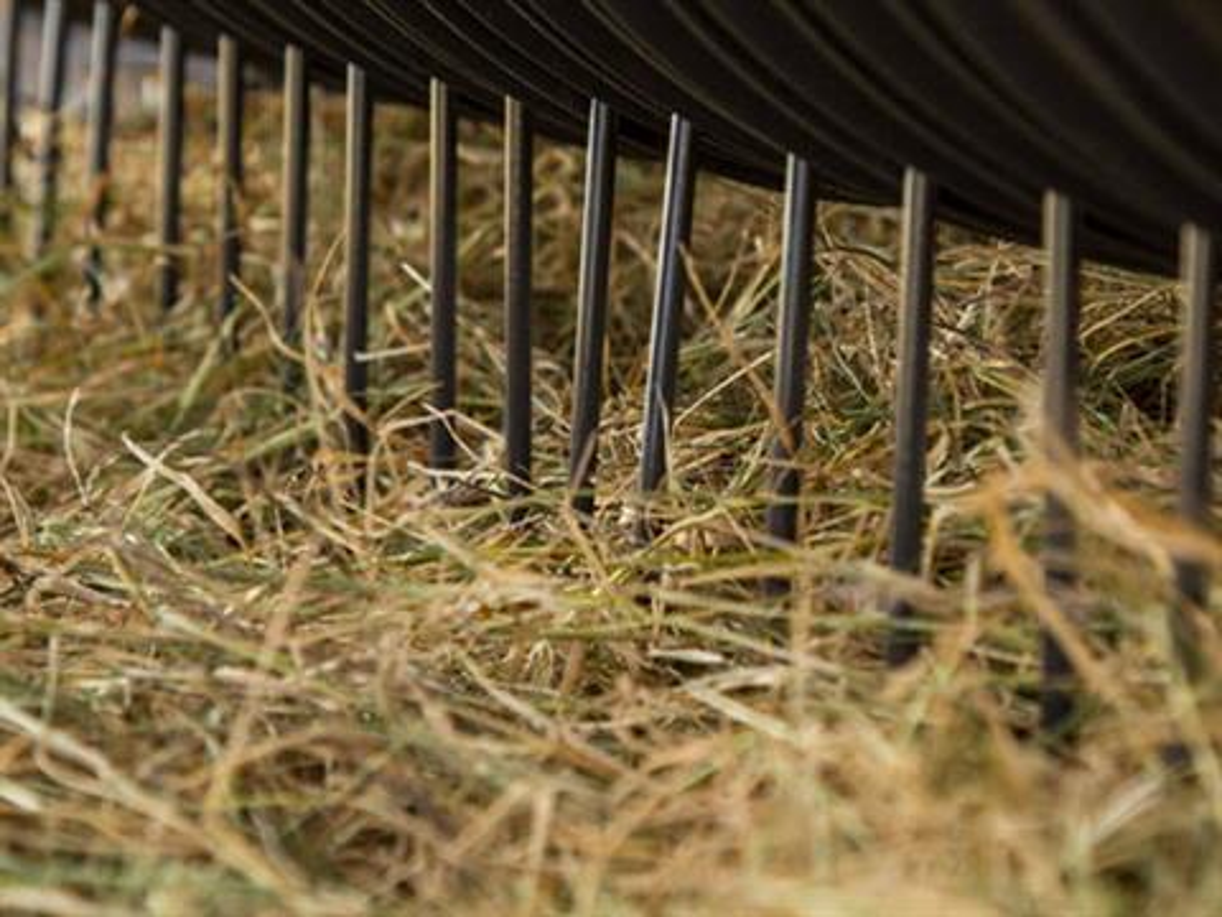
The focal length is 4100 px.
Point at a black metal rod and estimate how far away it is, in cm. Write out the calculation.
Location: (1062, 441)
Edge pixels: (1057, 732), (1062, 197)
Size in pixels = sqrt((1062 - 1057)**2 + (732 - 197)**2) = 535 px
Actual size ~ 11.0 cm
Depth = focal length * actual size / size in pixels = 4100 * 11.0 / 535 = 84.3 cm
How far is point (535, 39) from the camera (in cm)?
103.2
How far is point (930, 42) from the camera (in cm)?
83.9
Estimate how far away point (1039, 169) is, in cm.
84.2
